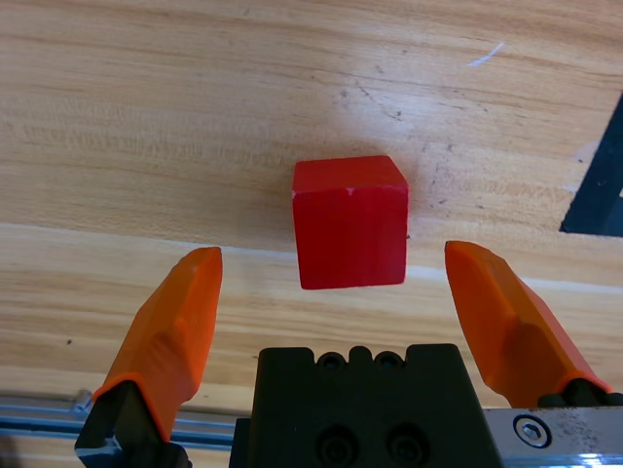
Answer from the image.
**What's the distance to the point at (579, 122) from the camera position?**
15.9 centimeters

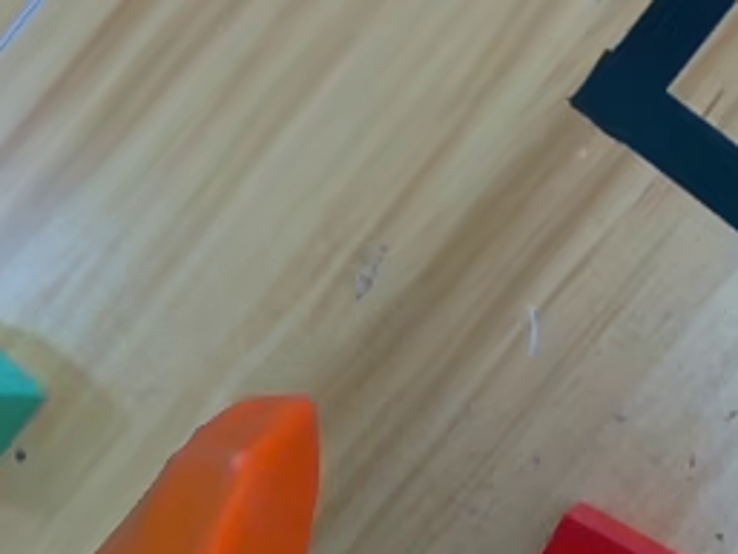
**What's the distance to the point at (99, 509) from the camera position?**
35.9 centimeters

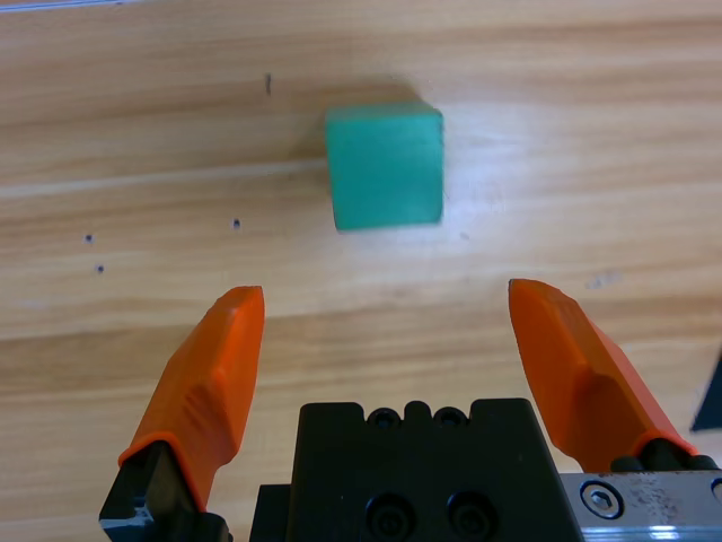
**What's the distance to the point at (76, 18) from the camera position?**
16.6 centimeters

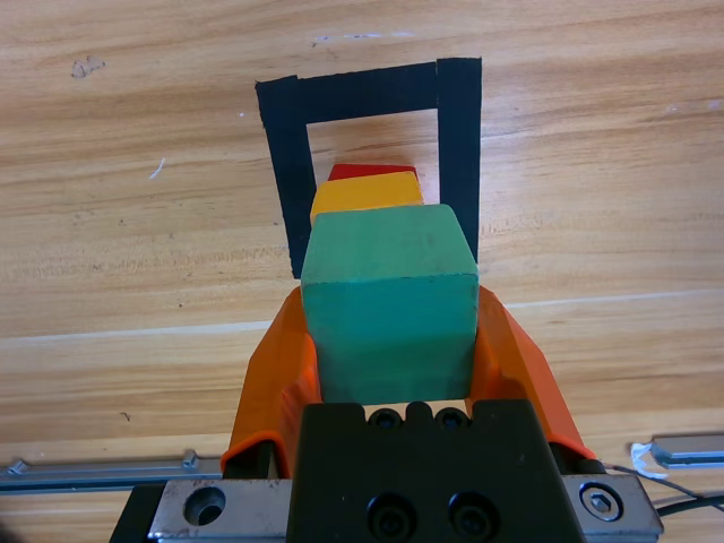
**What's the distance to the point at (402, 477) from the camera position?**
6.7 centimeters

